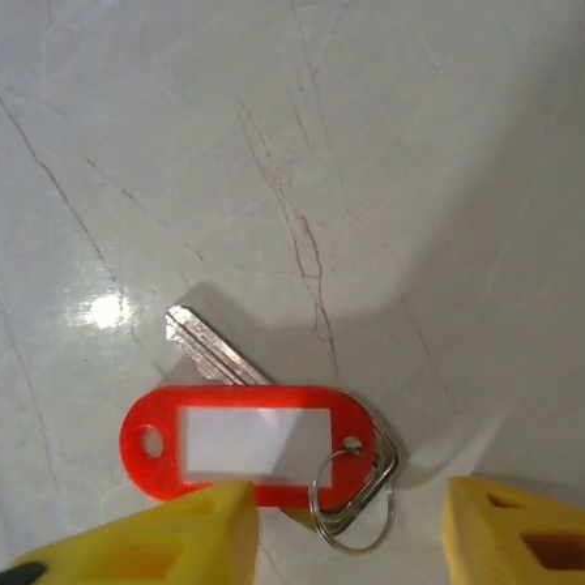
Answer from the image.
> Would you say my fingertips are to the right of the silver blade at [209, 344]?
Yep
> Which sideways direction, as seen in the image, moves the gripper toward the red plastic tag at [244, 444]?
Left
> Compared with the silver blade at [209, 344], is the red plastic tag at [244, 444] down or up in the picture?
Down
